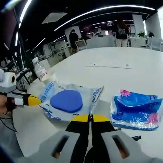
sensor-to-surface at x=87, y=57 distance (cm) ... 62
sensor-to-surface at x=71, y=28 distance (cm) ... 433
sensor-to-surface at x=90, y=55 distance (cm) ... 65
